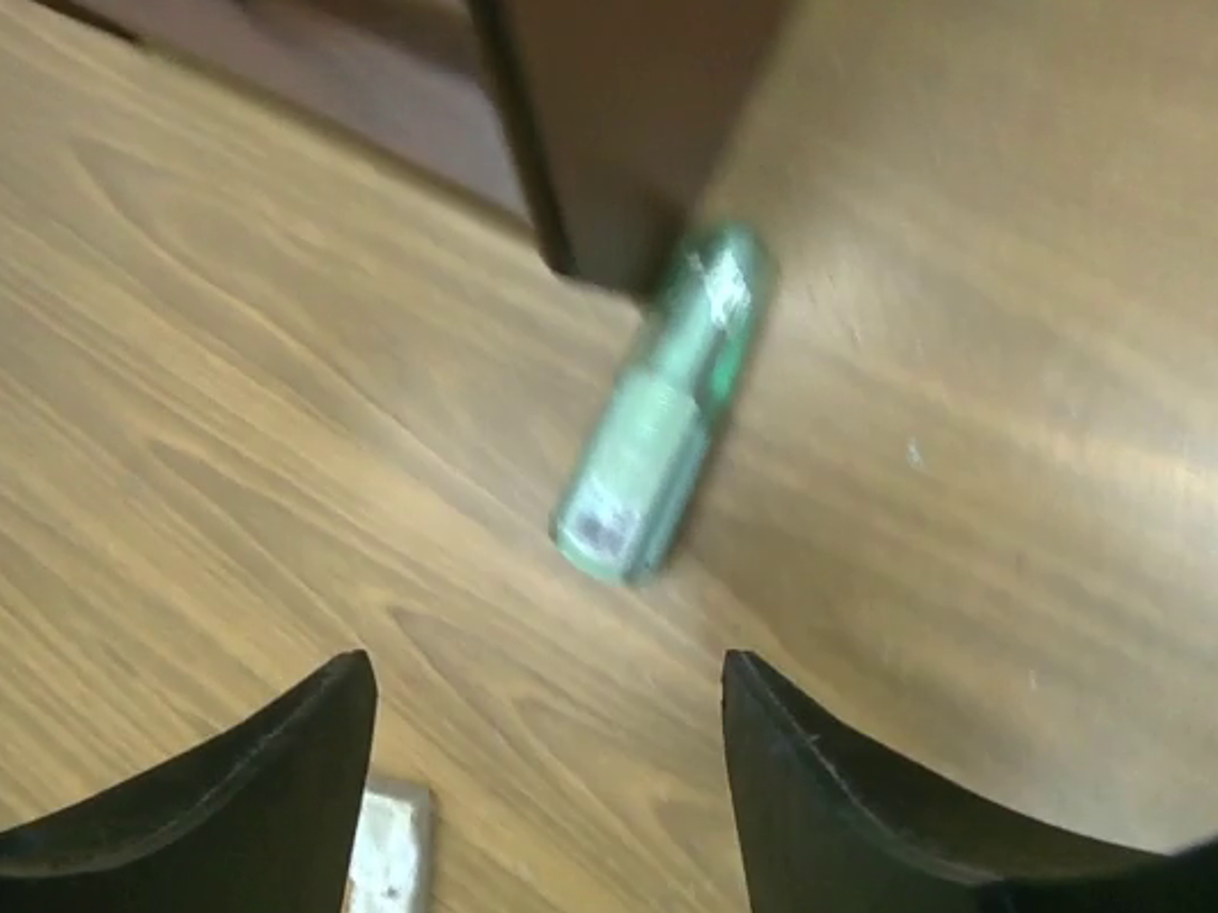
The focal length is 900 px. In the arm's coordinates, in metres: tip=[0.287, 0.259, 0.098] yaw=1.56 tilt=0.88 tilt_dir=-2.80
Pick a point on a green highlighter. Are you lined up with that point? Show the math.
Green highlighter: at (625, 503)
Spot straight below the gripper: (681, 614)
Gap right in the picture: about -0.008 m
Gap up in the picture: about 0.028 m
Picture right, in the arm's axes = (cos(yaw), sin(yaw)) = (cos(1.56), sin(1.56)) = (0.011, 1.000)
Picture up, in the arm's axes = (-sin(yaw), cos(yaw)) = (-1.000, 0.011)
Move = gap right * picture right + gap up * picture up = -0.008 * (0.011, 1.000) + 0.028 * (-1.000, 0.011) = (-0.028, -0.008) m
Goal = tip + move = (0.287, 0.259) + (-0.028, -0.008) = (0.259, 0.251) m
Length of the move = sqrt((-0.028)^2 + (-0.008)^2) = 0.029 m
Lined up (within 0.02 m)? 0.029 >= 0.02, so no
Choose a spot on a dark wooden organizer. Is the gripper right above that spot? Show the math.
Dark wooden organizer: at (583, 115)
Spot straight below the gripper: (681, 614)
Gap right in the picture: about 0.007 m (measured parallel to the ground, though from here the point appears left of the landing spot)
Gap up in the picture: about 0.090 m
Picture right, in the arm's axes = (cos(yaw), sin(yaw)) = (cos(1.56), sin(1.56)) = (0.011, 1.000)
Picture up, in the arm's axes = (-sin(yaw), cos(yaw)) = (-1.000, 0.011)
Move = gap right * picture right + gap up * picture up = 0.007 * (0.011, 1.000) + 0.090 * (-1.000, 0.011) = (-0.090, 0.008) m
Goal = tip + move = (0.287, 0.259) + (-0.090, 0.008) = (0.197, 0.267) m
Length of the move = sqrt((-0.090)^2 + 0.008^2) = 0.090 m
Lined up (within 0.02 m)? 0.090 >= 0.02, so no
